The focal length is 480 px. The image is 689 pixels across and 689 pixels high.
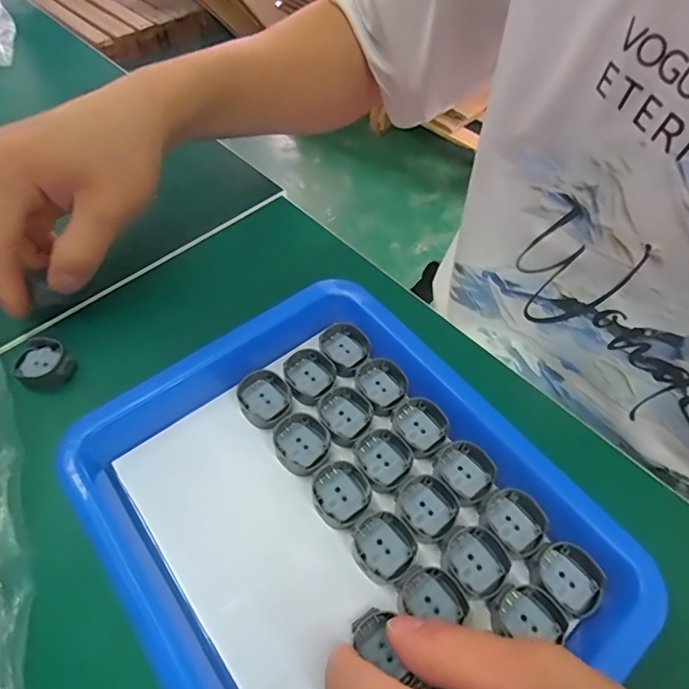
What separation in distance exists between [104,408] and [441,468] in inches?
6.36

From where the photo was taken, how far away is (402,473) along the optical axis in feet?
0.750

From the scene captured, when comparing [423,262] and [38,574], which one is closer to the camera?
[38,574]

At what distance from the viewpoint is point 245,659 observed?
0.200 metres

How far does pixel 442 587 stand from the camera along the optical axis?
202mm

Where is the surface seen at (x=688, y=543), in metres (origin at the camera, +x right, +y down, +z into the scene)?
(0.180, 0.104, 0.252)

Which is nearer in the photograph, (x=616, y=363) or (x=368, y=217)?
(x=616, y=363)

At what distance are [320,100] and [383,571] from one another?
0.318m

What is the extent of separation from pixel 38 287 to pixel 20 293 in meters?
0.019

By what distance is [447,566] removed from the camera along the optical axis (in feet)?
0.679

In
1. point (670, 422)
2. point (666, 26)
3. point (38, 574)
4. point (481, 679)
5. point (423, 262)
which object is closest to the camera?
point (481, 679)

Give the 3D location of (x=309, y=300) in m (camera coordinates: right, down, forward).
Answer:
(-0.020, -0.025, 0.267)

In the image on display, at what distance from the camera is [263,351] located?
26.2cm

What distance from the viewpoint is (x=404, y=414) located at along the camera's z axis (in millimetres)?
246

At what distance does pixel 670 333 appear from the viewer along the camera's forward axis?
21.6 cm

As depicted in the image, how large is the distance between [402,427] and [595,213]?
136mm

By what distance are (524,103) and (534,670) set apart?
229mm

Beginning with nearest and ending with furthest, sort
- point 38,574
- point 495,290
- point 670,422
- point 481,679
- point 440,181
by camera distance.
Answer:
point 481,679, point 38,574, point 670,422, point 495,290, point 440,181

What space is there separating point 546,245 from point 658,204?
0.208ft

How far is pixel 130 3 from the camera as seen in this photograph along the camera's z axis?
2.226 m

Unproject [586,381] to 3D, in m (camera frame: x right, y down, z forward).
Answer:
(0.132, 0.020, 0.261)

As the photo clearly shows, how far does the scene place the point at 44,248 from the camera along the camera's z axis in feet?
0.922

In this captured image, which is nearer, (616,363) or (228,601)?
(228,601)
